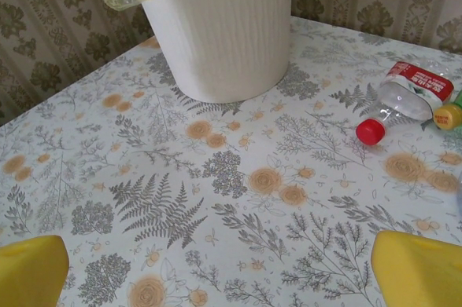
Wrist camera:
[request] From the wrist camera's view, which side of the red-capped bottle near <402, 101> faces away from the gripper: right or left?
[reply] right
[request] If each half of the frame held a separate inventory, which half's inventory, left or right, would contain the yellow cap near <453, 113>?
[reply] right
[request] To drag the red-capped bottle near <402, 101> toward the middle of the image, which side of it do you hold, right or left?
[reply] left
